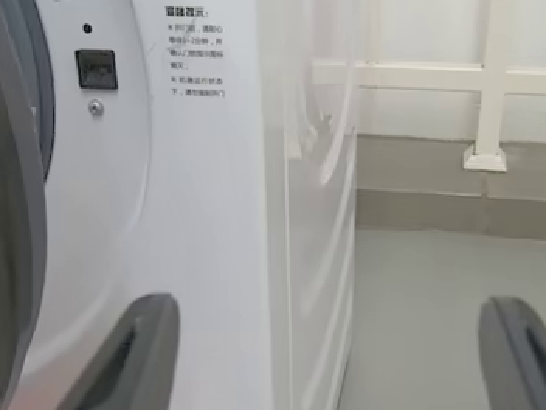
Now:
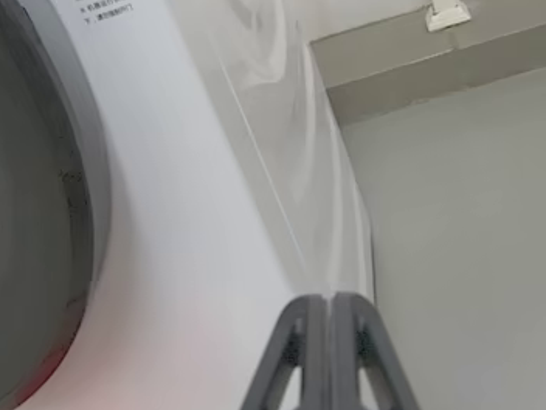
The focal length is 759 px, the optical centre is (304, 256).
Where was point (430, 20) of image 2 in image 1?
[467, 158]
